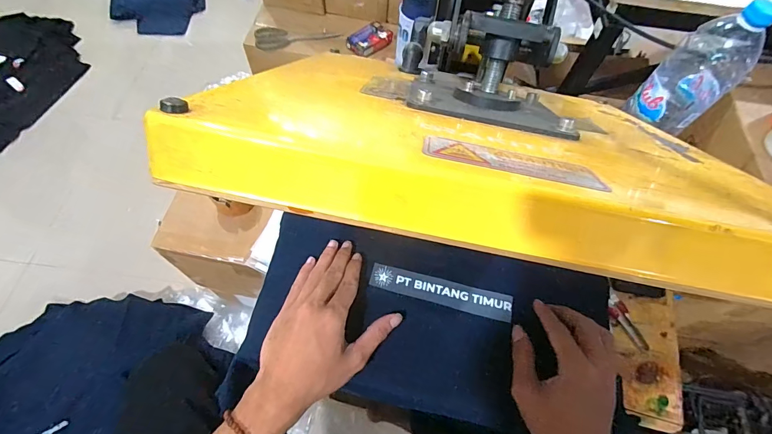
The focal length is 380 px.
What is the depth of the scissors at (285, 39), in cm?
88.0
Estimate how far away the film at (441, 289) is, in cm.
44.3
